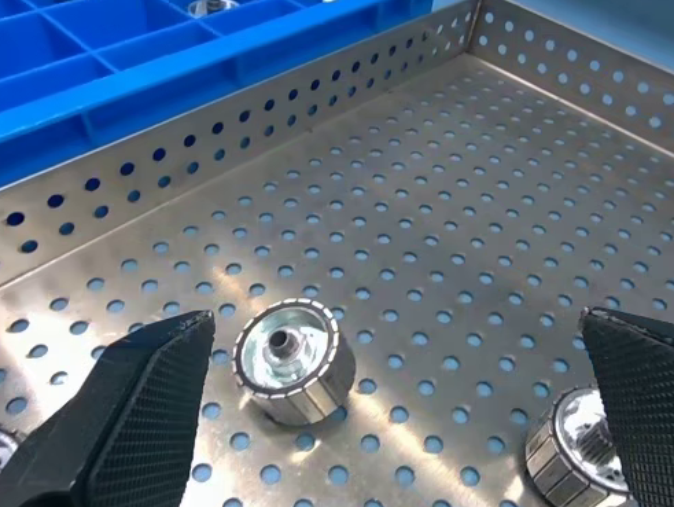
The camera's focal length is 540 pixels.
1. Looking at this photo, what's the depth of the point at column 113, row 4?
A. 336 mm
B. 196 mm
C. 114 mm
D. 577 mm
A
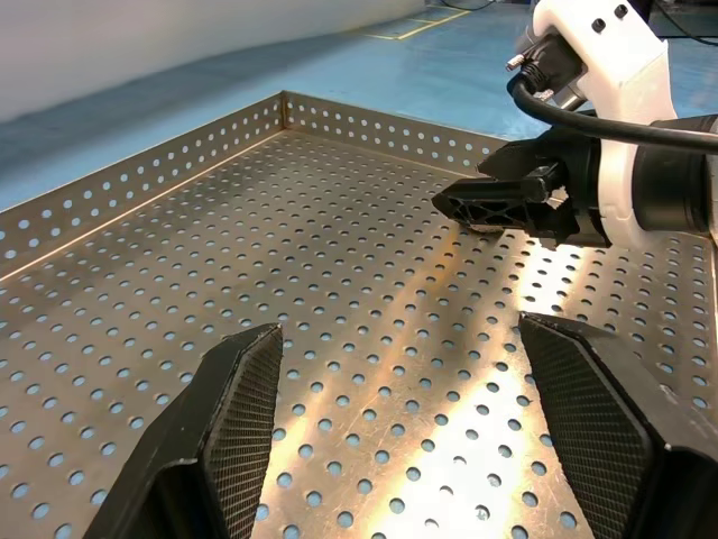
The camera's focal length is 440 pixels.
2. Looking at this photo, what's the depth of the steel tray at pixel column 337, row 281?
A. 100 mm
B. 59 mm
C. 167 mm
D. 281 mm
D
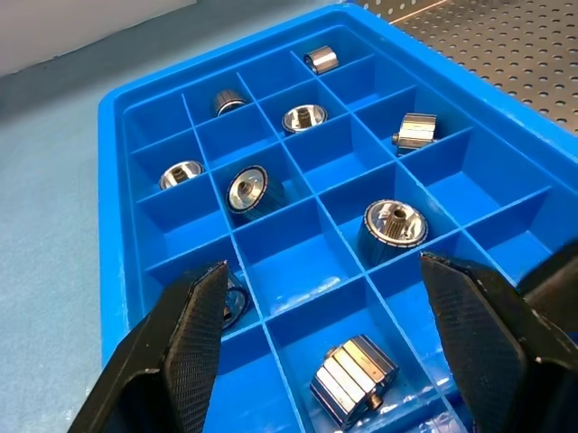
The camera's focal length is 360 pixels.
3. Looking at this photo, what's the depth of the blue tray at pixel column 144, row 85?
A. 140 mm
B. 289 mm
B
